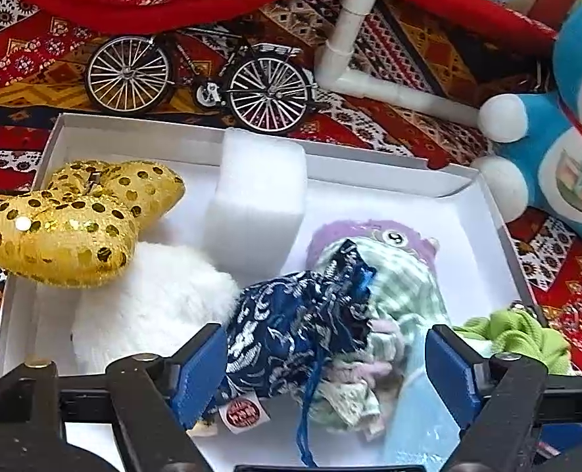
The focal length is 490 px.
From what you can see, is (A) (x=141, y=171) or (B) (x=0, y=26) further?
(B) (x=0, y=26)

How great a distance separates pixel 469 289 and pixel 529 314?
5.1cm

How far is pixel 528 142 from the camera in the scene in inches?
13.98

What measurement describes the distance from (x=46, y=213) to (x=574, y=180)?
1.197 feet

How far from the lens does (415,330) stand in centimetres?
22.9

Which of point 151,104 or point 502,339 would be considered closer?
point 502,339

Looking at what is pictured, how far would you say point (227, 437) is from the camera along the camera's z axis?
22.3cm

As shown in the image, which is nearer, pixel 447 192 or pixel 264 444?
pixel 264 444

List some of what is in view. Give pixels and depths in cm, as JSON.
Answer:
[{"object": "fluffy white puff", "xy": [154, 306], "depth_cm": 20.9}, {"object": "white foam block", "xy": [257, 195], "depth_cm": 24.3}, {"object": "gold sequinned bow", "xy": [71, 220], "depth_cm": 18.9}, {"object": "white cardboard box", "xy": [50, 326], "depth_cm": 22.7}, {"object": "small metal bicycle", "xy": [201, 77], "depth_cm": 35.7}, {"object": "navy brocade pouch", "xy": [301, 321], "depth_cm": 19.9}]

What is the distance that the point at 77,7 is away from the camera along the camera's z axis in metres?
0.299

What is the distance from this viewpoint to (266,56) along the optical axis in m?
0.370

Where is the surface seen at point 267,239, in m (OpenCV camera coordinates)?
(-0.012, 0.002, 0.244)

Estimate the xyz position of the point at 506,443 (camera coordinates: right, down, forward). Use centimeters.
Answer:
(3.3, 3.3, 6.6)

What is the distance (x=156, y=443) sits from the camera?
7.0cm

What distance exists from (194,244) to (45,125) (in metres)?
0.145

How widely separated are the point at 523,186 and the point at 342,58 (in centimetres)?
18.4

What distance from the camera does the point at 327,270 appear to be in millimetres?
211

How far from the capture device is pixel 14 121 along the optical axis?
299 millimetres
